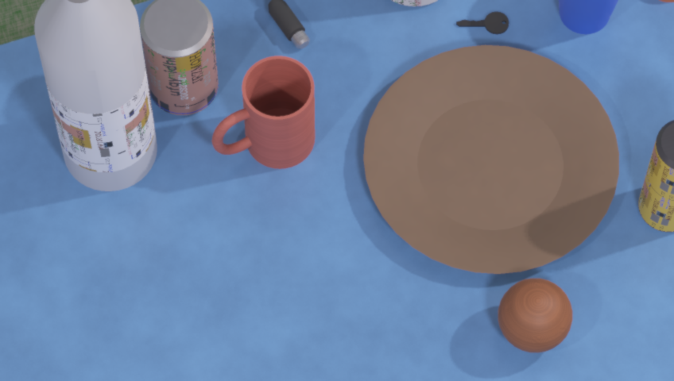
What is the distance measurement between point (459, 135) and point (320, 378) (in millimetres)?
275

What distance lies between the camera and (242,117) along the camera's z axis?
6.743 feet

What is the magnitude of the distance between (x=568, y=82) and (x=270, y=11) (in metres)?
0.293

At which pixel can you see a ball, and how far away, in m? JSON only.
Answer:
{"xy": [535, 315], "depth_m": 1.995}

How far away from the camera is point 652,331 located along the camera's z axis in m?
2.057

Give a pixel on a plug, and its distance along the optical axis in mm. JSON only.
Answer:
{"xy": [288, 23], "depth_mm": 2173}

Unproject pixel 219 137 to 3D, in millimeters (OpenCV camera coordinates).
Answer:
(-106, -48, 2064)

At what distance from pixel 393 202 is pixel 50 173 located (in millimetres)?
322

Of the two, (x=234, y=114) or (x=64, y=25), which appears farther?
(x=234, y=114)

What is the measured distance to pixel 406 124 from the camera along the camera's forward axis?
2137mm

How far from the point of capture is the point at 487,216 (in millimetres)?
2102

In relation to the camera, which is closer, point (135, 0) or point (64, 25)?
point (64, 25)

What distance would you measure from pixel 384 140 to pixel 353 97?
62 mm

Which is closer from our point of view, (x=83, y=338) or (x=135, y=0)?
(x=83, y=338)

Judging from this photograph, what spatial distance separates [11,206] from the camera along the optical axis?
2110 mm

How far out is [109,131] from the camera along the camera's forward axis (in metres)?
2.010

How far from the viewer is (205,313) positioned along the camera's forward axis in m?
2.064

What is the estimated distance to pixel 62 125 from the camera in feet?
6.651

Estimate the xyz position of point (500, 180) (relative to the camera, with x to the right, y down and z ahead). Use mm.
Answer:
(152, -9, 2118)
